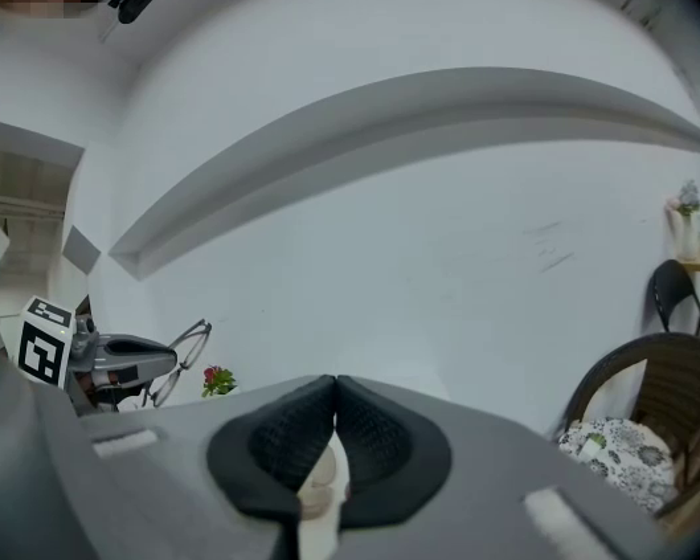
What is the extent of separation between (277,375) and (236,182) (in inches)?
26.04

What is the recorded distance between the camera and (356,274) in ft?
1.76

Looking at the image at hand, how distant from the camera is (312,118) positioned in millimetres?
417

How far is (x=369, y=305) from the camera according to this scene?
0.53 metres

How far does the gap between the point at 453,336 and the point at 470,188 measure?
0.40 metres

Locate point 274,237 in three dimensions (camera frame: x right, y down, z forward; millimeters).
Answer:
(-227, -128, 570)

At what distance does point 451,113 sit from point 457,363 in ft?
2.40

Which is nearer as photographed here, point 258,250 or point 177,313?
point 258,250

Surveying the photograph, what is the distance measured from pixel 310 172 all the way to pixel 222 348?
0.67 m

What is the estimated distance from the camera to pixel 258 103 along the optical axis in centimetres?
39.2

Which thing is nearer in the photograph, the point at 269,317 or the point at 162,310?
the point at 269,317

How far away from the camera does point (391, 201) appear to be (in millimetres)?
511

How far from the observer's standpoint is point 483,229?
0.47 meters

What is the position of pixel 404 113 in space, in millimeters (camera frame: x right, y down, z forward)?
(163, -476, 465)

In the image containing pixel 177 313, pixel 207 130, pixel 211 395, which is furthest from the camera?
pixel 177 313

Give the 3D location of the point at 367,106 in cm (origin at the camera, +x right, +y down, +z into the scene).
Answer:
(5.1, -44.7, 41.9)

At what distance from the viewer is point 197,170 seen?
0.44 metres

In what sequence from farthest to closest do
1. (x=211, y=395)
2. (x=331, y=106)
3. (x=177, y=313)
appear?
(x=177, y=313) → (x=211, y=395) → (x=331, y=106)

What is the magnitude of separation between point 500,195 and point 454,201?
14.4cm

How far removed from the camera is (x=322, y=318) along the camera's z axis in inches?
21.95

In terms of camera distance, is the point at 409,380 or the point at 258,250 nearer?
the point at 409,380

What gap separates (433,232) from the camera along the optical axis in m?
0.50

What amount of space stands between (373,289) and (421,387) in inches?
11.28
